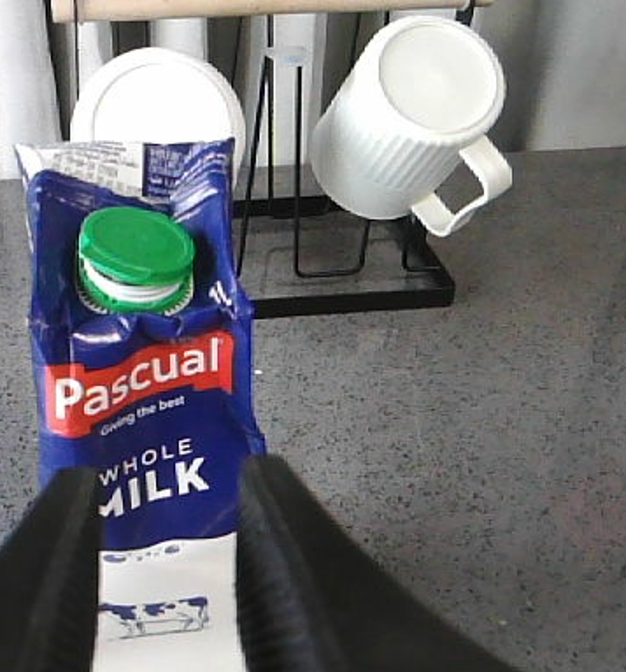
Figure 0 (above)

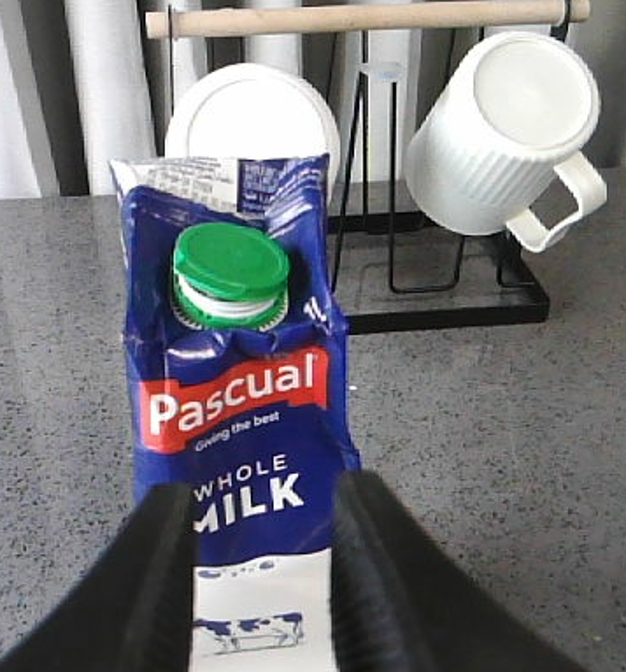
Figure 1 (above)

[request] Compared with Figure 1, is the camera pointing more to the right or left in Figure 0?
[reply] Right
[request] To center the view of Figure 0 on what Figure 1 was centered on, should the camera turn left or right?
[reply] Left
